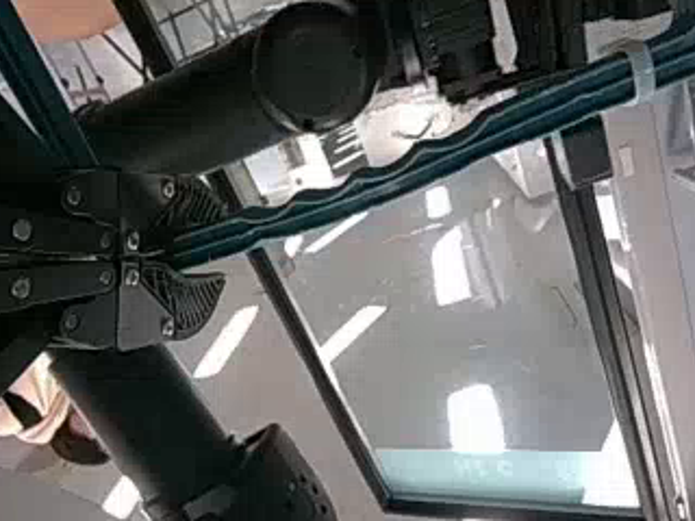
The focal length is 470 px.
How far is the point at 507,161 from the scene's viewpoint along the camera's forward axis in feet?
2.057

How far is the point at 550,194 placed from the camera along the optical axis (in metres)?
0.620

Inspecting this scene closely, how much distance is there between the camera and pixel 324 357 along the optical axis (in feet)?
3.046

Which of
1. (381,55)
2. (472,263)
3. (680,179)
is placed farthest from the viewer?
(472,263)

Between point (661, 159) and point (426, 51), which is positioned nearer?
point (426, 51)

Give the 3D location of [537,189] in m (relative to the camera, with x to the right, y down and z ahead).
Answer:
(0.259, -0.096, 0.626)

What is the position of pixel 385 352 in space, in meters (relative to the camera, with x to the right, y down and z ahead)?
(0.071, 0.171, 0.870)

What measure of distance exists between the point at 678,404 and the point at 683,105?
42.0 centimetres

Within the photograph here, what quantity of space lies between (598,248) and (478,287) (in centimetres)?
20.2

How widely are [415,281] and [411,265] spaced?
0.028m

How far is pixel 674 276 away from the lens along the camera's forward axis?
567mm

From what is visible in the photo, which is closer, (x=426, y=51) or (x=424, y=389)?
(x=426, y=51)

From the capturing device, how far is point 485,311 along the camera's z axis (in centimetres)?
75.1

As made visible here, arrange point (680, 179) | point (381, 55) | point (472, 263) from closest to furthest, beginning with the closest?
point (381, 55) → point (680, 179) → point (472, 263)

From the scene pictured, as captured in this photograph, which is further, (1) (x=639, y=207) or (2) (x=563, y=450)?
(2) (x=563, y=450)

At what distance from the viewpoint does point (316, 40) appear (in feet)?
0.897

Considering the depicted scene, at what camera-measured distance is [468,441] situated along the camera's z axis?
0.897m

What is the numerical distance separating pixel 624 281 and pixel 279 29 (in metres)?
0.539

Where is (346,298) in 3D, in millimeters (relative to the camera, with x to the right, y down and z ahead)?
(-1, 68, 845)

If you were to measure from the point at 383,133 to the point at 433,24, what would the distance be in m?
0.441

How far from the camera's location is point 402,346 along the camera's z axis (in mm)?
848

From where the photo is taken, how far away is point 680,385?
0.627 meters

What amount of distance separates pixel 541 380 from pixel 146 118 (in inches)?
27.86
